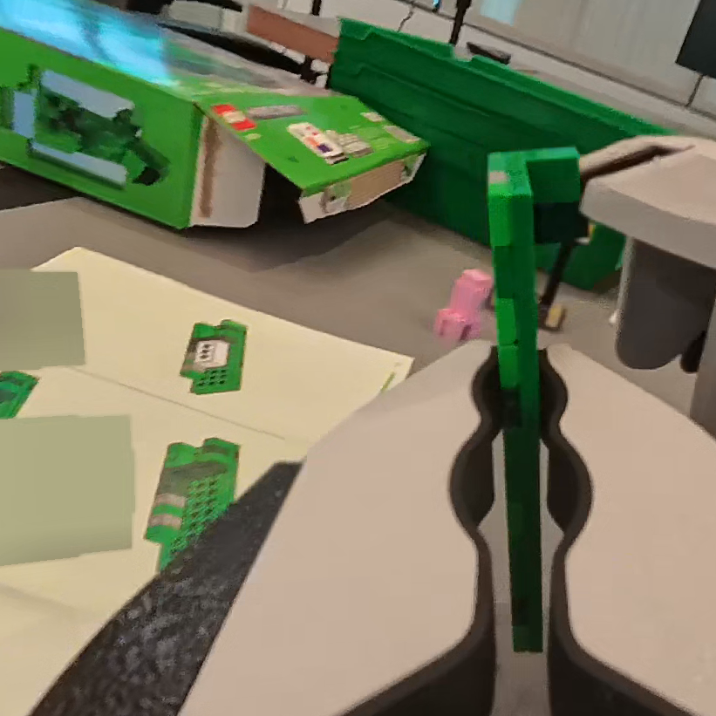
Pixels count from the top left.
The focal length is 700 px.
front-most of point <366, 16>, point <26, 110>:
Point <26, 110>
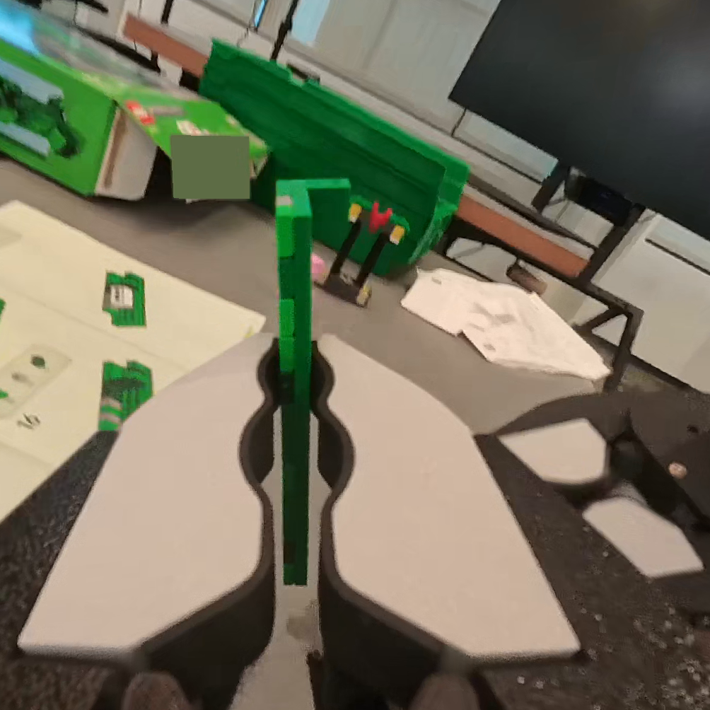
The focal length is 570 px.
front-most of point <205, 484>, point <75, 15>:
Point <205, 484>
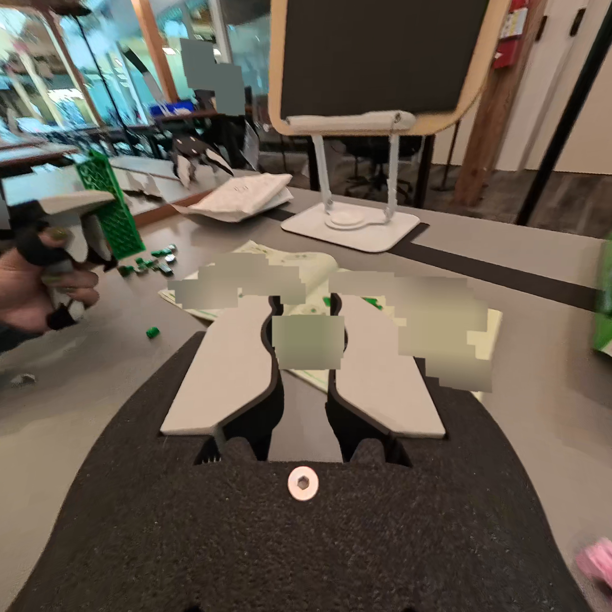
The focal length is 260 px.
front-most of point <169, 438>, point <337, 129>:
Point <169, 438>
